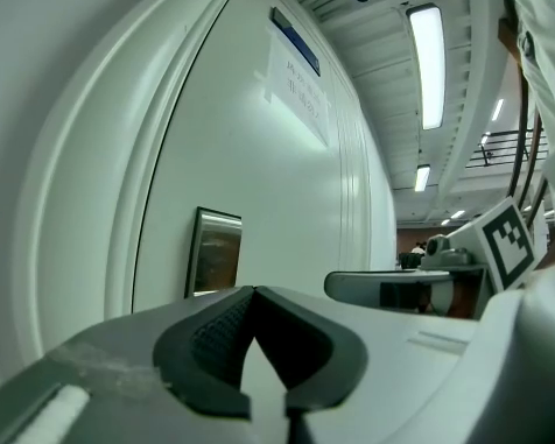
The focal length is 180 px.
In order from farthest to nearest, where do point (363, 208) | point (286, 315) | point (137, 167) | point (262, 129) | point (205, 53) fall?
point (363, 208)
point (262, 129)
point (205, 53)
point (137, 167)
point (286, 315)

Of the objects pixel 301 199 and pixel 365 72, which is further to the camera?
pixel 365 72

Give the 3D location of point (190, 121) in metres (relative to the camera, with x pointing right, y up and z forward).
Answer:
(-0.104, 0.122, 0.175)

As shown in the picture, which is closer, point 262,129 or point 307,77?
point 262,129

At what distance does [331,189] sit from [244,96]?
0.36 meters

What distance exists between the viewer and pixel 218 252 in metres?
0.21

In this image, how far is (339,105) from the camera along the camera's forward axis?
0.68m

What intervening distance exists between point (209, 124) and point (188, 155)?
0.06m

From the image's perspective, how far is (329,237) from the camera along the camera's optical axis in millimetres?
496

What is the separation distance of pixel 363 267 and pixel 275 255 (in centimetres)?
68.1

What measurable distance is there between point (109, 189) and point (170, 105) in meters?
0.12

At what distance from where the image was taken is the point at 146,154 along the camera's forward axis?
136 mm

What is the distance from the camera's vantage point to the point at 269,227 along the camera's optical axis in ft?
0.98

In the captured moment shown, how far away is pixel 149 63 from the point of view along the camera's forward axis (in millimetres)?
108

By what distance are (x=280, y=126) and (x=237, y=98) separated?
0.11 metres

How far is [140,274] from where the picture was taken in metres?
0.14

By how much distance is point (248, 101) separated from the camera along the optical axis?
0.829ft

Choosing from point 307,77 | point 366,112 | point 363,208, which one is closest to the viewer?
point 307,77

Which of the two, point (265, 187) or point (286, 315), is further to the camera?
point (265, 187)

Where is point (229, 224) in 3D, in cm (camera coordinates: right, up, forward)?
(-6.3, -0.4, 22.4)

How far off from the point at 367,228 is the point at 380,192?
2.539ft

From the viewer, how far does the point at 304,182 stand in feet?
1.28

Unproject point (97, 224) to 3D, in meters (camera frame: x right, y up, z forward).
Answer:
(-0.149, -0.008, 0.102)
